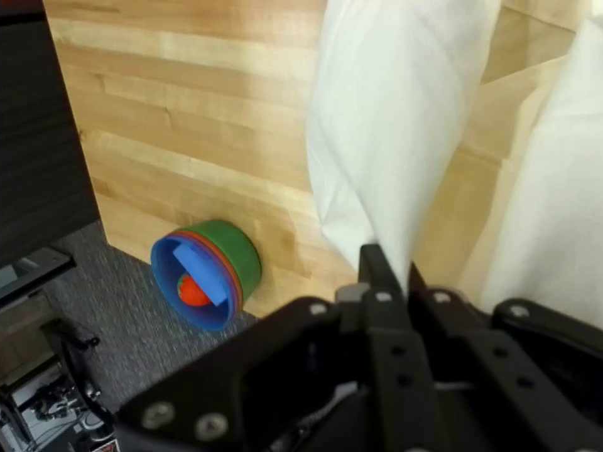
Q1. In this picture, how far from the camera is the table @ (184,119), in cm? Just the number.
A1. 49

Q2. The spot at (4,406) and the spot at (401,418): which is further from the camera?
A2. spot at (4,406)

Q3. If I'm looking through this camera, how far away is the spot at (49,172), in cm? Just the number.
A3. 86

